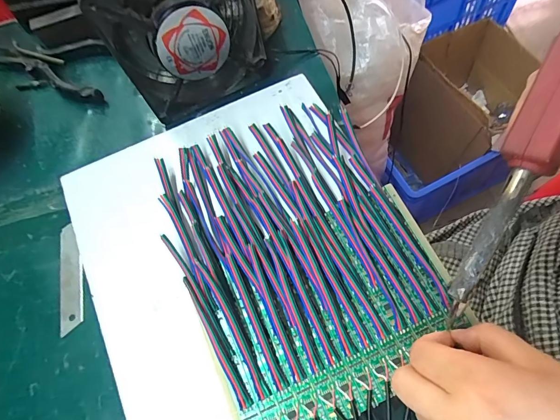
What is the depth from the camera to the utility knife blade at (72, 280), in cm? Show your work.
Edges: (71, 224), (71, 332)
True size across the line of sight ≈ 8.9 cm
Size in the image = 332 - 224 = 108 px
Focal length ≈ 350 px
Depth = focal length × true size / size in the image = 350 × 8.9 / 108 = 28.8 cm
